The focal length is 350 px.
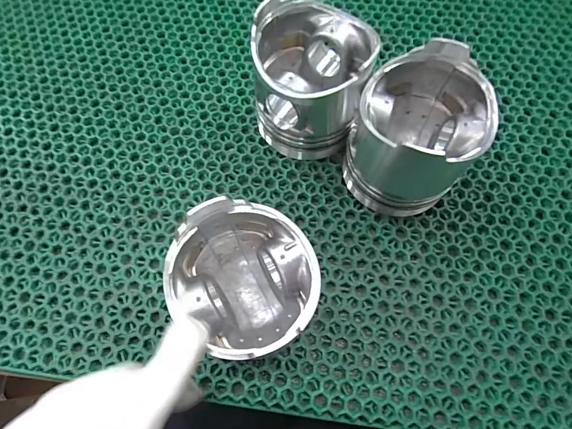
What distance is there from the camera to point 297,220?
11.62 inches

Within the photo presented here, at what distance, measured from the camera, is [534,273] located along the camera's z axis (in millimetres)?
279

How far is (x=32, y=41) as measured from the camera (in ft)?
1.217

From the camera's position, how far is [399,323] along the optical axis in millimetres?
261

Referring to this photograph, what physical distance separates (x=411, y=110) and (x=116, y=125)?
10.30 inches

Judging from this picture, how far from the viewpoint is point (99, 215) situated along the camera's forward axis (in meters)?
0.293

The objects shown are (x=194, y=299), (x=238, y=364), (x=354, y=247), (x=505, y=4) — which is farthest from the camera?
(x=505, y=4)

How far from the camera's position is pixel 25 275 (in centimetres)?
27.1

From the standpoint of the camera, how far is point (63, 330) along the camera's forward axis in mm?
253

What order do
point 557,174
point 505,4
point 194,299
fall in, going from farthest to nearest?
1. point 505,4
2. point 557,174
3. point 194,299

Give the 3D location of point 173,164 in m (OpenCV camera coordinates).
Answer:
(-0.101, -0.043, 0.315)

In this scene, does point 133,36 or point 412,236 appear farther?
point 133,36

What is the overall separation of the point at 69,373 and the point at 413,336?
258 mm

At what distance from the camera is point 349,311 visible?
0.264 meters

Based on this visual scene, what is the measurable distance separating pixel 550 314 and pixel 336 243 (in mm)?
169

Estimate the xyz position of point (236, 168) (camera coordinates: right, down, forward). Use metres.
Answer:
(-0.044, -0.038, 0.314)

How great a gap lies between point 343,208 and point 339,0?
0.241m

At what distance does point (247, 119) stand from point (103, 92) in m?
0.145

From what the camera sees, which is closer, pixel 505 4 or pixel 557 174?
pixel 557 174

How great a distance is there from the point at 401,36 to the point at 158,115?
0.841 ft

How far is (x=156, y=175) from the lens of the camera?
31.0 cm

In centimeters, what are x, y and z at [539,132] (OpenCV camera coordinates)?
(22.7, -7.1, 33.2)

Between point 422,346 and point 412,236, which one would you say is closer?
point 422,346
